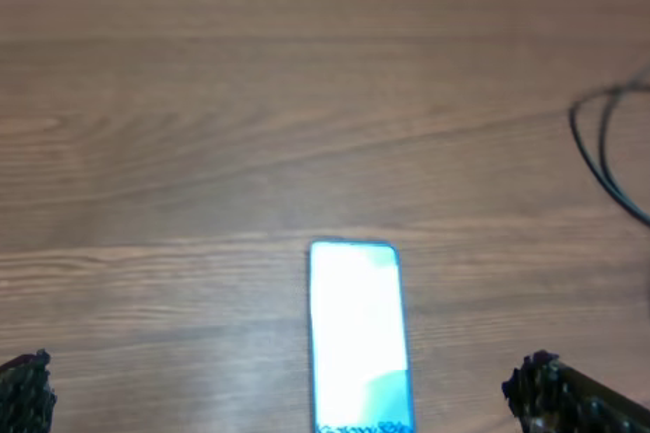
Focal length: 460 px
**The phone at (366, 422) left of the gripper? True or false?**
False.

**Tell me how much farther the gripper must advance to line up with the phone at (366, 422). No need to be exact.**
Around 0.16 m.

